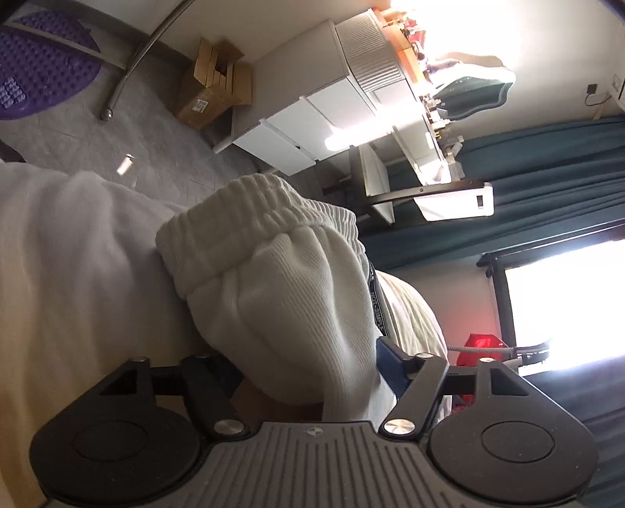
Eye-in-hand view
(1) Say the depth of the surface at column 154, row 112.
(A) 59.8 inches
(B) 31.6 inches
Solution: (B)
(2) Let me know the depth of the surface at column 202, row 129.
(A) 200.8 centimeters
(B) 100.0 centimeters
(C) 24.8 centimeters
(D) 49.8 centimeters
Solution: (B)
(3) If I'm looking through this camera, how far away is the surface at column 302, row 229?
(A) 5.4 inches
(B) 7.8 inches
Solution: (A)
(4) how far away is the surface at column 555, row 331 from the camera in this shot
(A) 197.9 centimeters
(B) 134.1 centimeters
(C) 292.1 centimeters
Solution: (B)
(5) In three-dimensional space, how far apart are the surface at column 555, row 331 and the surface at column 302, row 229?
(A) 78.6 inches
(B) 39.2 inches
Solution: (A)
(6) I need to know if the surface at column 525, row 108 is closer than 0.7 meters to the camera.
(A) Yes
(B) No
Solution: (B)
